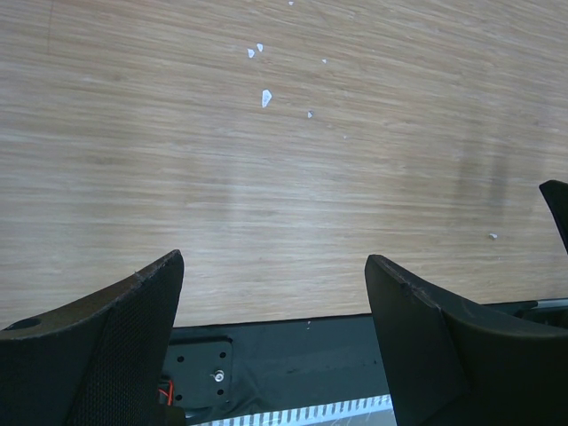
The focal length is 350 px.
Depth comparison between point 508,268 and point 456,102: which is farther?

point 508,268

Looking at this photo, what's the depth of point 187,51, in mm? Digits only.

298

Seen from the camera, which is farther off, point 216,283 or point 166,291?

point 216,283

Camera distance of point 241,16, in mm? Digits only.

308

Determine whether point 370,130 is located at a distance greater than 200 millimeters from the camera.

yep

What is the direct line distance between point 187,51 and point 241,16, in mm? Digits only.

59

what is distance between point 456,102 and point 216,283
(in mm) Digits only.

337

